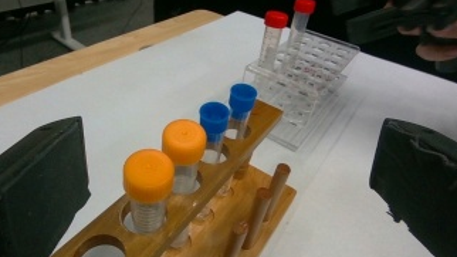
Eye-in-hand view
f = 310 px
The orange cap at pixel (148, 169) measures two centimetres across.
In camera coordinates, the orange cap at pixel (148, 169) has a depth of twelve centimetres.
